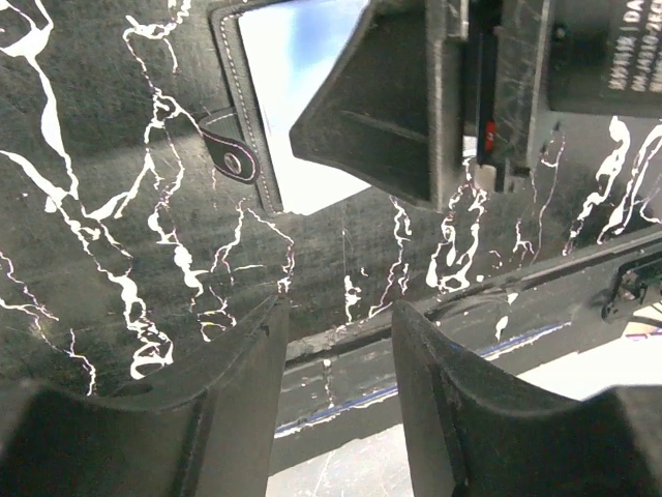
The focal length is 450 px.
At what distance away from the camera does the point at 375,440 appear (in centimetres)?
42.4

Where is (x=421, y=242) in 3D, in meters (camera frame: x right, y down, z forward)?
(0.062, -0.004, 0.304)

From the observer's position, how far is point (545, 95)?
0.123 metres

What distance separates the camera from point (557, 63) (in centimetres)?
11.8

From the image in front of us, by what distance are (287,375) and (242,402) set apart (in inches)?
10.12

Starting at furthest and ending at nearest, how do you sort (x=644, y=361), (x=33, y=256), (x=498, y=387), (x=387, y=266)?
1. (x=644, y=361)
2. (x=387, y=266)
3. (x=33, y=256)
4. (x=498, y=387)

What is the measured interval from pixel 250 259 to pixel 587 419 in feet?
0.777

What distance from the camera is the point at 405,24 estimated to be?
129 millimetres

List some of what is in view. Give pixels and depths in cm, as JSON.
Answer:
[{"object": "holder", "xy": [288, 63], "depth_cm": 20.8}]

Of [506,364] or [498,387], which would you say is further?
[506,364]

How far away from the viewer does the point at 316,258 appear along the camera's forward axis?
27.9cm

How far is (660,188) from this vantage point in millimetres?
368

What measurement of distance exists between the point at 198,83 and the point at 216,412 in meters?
0.171

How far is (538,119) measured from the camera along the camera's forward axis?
121 millimetres

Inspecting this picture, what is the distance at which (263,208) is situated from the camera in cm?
24.7

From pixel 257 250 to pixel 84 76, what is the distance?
0.119 meters

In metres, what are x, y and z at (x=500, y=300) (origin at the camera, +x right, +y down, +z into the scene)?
(0.145, 0.045, 0.377)

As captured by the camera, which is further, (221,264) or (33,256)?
(221,264)
